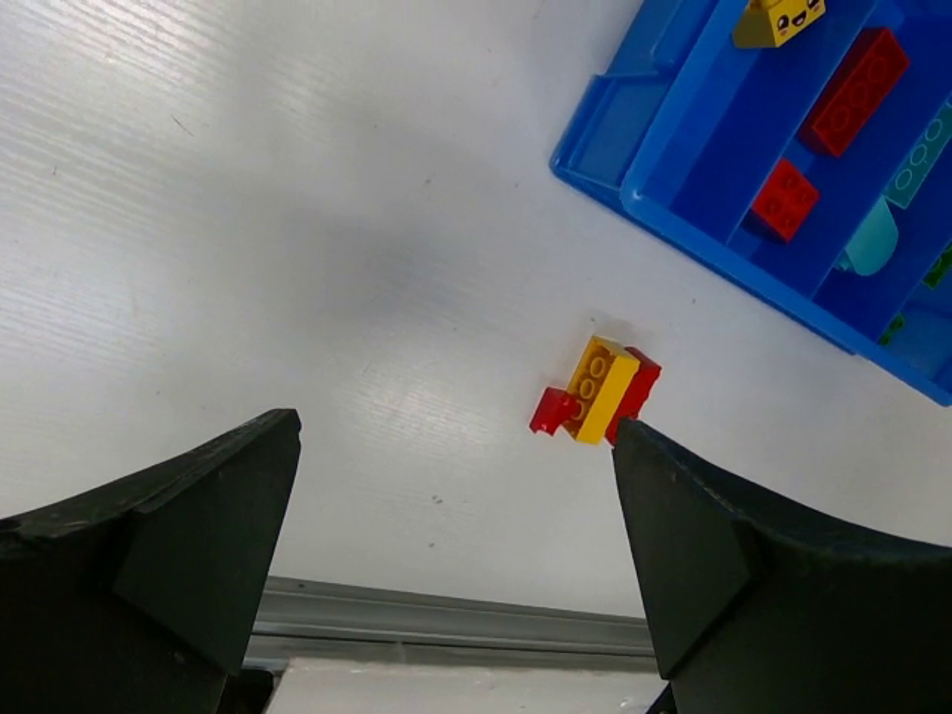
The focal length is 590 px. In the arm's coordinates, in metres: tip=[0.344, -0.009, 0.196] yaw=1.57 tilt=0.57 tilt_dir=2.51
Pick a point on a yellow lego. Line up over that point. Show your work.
Yellow lego: at (606, 371)
Going straight down, the gripper lands at: (341, 254)
Offset right in the image ≈ 0.152 m
Offset up in the image ≈ -0.081 m
Image right, in the arm's axes = (cos(yaw), sin(yaw)) = (cos(1.57), sin(1.57)) = (0.001, 1.000)
Image up, in the arm's axes = (-sin(yaw), cos(yaw)) = (-1.000, 0.001)
Move = offset right · image right + offset up · image up = 0.152 · (0.001, 1.000) + (-0.081) · (-1.000, 0.001) = (0.081, 0.152) m
Goal = tip + move = (0.344, -0.009) + (0.081, 0.152) = (0.425, 0.143) m
Length of the move = √(0.081² + 0.152²) = 0.172 m
Already lined up (within 0.02 m)? 0.172 ≥ 0.02, so no
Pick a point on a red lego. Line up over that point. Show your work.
Red lego: at (873, 66)
Going straight down, the gripper lands at: (341, 254)
Offset right in the image ≈ 0.306 m
Offset up in the image ≈ 0.094 m
Image right, in the arm's axes = (cos(yaw), sin(yaw)) = (cos(1.57), sin(1.57)) = (0.001, 1.000)
Image up, in the arm's axes = (-sin(yaw), cos(yaw)) = (-1.000, 0.001)
Move = offset right · image right + offset up · image up = 0.306 · (0.001, 1.000) + 0.094 · (-1.000, 0.001) = (-0.094, 0.306) m
Goal = tip + move = (0.344, -0.009) + (-0.094, 0.306) = (0.250, 0.297) m
Length of the move = √((-0.094)² + 0.306²) = 0.320 m
Already lined up (within 0.02 m)? 0.320 ≥ 0.02, so no
